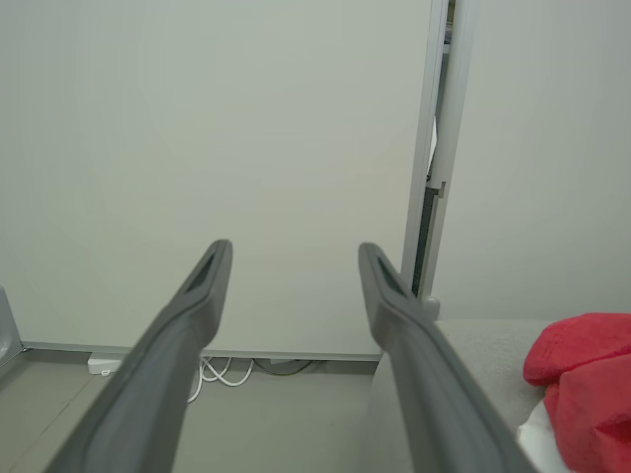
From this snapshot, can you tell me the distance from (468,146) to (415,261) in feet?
0.827

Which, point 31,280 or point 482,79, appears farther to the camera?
point 31,280

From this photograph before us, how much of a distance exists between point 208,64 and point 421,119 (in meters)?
0.405

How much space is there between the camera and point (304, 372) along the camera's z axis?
2.722 ft

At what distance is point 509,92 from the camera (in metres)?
0.596

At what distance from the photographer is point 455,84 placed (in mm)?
589

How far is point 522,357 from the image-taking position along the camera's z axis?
1.213 ft

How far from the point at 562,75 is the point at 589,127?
116 millimetres

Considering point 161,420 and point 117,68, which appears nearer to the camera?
point 161,420

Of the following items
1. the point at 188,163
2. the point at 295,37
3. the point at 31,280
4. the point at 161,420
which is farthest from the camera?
the point at 31,280

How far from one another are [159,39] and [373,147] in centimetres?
43.7

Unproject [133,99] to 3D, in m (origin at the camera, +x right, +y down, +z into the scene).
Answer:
(-0.345, -0.260, 0.584)

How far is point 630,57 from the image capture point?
57.6cm

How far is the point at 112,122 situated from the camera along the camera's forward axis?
0.597 m

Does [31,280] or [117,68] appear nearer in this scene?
[117,68]

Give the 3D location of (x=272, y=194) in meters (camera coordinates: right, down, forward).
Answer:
(-0.089, -0.086, 0.652)

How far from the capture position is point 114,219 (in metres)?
0.661

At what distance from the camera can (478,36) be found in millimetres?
563

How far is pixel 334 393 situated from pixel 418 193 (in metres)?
0.501

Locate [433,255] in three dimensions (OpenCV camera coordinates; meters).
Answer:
(0.250, 0.040, 0.702)

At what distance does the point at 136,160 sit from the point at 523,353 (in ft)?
2.321

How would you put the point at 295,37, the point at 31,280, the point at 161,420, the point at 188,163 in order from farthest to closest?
the point at 31,280
the point at 188,163
the point at 295,37
the point at 161,420

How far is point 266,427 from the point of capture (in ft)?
2.201
